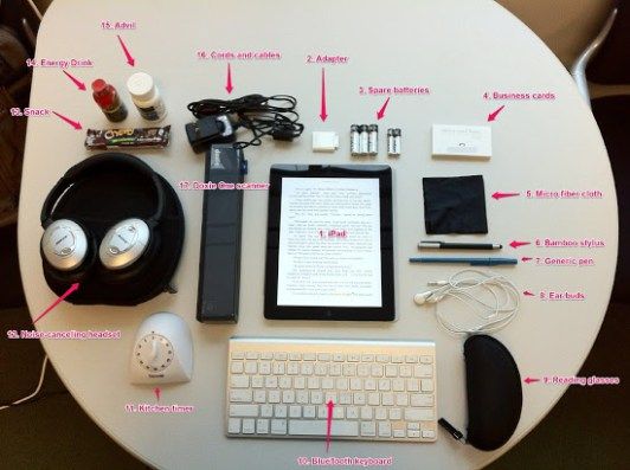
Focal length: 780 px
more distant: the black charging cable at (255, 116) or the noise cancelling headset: black charging cable
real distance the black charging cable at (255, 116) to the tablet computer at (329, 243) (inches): 10
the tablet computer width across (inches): 7
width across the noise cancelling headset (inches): 8
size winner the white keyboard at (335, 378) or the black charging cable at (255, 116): white keyboard
